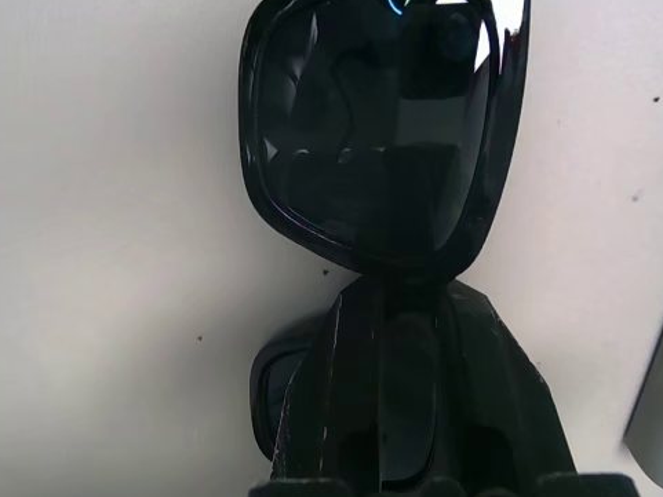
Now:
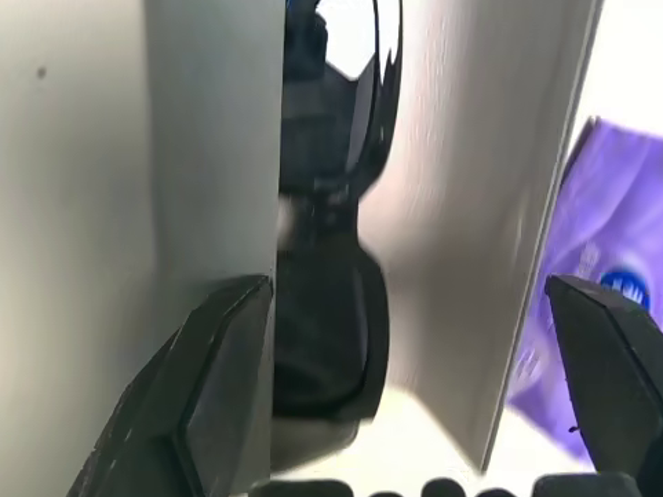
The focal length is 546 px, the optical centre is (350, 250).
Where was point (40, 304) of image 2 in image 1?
[575, 285]
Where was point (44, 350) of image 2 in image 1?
[563, 323]
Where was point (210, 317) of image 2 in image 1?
on the gripper
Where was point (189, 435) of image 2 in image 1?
on the gripper
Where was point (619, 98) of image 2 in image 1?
out of view
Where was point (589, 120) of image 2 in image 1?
out of view
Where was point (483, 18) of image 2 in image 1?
out of view
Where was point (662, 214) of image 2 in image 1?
out of view
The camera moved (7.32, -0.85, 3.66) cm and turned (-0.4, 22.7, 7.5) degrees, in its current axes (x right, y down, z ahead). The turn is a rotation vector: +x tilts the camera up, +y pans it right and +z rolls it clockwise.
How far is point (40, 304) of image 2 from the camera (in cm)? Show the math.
In image 1: (575, 285)
Lens distortion: small
Corrected for the turn = (575, 285) rotated by (0.4, -22.7, -7.5) degrees = (350, 265)
Disparity in x = 350 - 40 = 310 px
Pixels from centre = 350 - 350 = 0 px
Depth = (focal length * move right - pixels from centre * move ahead) / disparity = (546 * 7.32 - 0 * 3.66) / 310 = (3996.72 - 0) / 310 = 3996.72 / 310 = 12.9 cm
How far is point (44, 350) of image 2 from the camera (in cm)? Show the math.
In image 1: (563, 323)
Lens distortion: small
Corrected for the turn = (563, 323) rotated by (0.4, -22.7, -7.5) degrees = (344, 301)
Disparity in x = 344 - 44 = 300 px
Pixels from centre = 344 - 350 = -6 px
Depth = (focal length * move right - pixels from centre * move ahead) / disparity = (546 * 7.32 - (-6) * 3.66) / 300 = (3996.72 - (-21.96)) / 300 = 4018.68 / 300 = 13.4 cm
